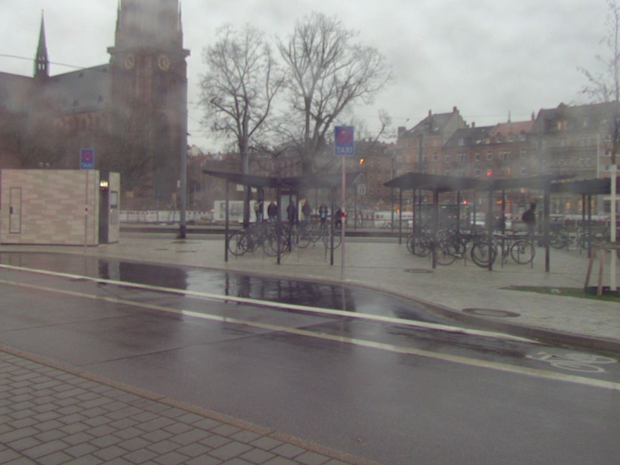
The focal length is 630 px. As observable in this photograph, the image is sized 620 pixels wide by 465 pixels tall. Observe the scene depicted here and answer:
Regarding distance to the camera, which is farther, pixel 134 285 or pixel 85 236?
pixel 85 236

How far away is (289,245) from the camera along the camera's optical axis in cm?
2154

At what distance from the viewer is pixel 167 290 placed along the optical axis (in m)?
12.0

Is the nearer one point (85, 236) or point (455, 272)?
point (455, 272)

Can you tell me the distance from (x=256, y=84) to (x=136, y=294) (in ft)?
202

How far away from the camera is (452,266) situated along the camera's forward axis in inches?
727

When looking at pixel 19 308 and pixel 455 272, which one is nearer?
pixel 455 272

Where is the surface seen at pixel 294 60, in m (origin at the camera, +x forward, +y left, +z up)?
(60.52, 1.59, 16.28)

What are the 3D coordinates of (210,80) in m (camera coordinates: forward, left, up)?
(65.90, 10.66, 15.77)

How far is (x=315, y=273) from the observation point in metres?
14.7

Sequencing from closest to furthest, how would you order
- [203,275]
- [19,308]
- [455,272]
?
[203,275] → [455,272] → [19,308]

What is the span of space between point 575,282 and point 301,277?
6.65m

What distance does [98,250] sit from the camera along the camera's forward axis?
2266cm

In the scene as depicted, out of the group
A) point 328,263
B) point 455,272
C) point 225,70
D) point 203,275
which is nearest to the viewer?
point 203,275

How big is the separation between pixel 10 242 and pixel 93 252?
10.7ft

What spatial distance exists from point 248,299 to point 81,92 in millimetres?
8833

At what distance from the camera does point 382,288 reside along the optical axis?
1211 centimetres

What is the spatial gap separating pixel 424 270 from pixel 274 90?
4556cm

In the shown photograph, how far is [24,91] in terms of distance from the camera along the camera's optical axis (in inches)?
2896

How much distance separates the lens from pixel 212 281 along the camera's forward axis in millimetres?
13249

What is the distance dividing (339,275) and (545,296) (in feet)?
15.8

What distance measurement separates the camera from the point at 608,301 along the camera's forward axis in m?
11.5

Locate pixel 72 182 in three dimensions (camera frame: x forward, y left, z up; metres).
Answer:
(22.66, 8.77, 1.79)
